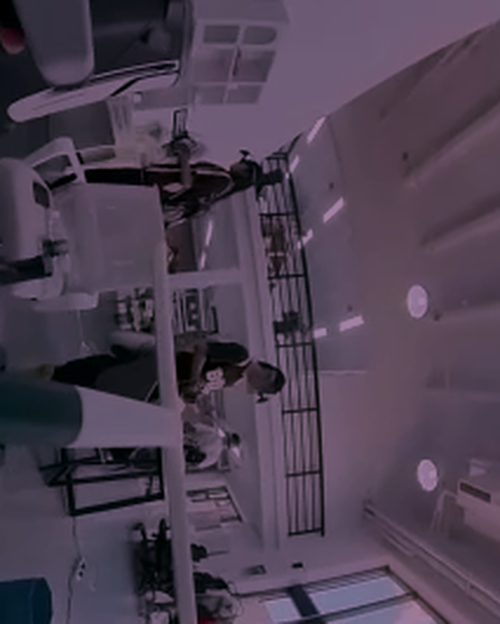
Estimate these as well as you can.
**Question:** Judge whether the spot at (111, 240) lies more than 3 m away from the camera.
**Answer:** no

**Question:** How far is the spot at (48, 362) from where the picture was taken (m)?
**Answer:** 2.13

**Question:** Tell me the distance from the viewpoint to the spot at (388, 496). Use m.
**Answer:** 6.56

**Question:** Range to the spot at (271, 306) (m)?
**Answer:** 6.52

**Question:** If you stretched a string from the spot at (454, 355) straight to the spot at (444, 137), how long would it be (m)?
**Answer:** 3.97

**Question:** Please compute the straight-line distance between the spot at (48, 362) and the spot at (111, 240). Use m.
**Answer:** 1.25

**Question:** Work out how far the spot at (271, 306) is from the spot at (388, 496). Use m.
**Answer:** 4.57

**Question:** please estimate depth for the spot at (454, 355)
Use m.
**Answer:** 6.32

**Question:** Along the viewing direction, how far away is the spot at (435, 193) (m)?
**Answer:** 6.90

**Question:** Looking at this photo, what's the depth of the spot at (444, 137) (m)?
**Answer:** 6.33

